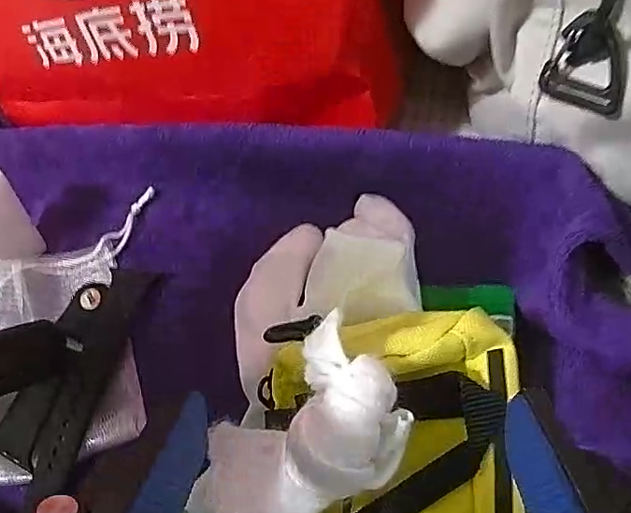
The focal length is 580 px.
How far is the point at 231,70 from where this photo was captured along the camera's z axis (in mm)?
233

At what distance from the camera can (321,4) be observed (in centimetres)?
20.0

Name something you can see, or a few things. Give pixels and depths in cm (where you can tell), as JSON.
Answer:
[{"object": "pale glove", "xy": [327, 258]}, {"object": "yellow mesh bag", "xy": [439, 502]}, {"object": "knotted white cloth", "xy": [355, 427], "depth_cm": 13.2}, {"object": "purple towel", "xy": [252, 174], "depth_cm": 26.1}]

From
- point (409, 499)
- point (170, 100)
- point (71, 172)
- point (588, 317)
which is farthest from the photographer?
point (71, 172)

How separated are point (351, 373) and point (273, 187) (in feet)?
0.457

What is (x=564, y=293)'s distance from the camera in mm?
174

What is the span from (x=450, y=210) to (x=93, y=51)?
0.175 metres

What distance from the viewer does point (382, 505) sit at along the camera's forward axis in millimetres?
148

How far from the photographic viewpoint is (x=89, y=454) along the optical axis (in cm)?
21.0

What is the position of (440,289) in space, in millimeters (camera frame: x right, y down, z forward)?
(50, 13, 225)

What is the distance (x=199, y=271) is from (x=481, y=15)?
163mm

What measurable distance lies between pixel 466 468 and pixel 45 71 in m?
0.259

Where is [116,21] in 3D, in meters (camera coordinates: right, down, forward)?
(-0.087, -0.100, 0.222)

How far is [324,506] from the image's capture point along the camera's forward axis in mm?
139

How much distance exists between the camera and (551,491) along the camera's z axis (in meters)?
0.084

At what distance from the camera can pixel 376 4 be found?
0.221 metres

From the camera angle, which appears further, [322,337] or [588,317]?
[588,317]
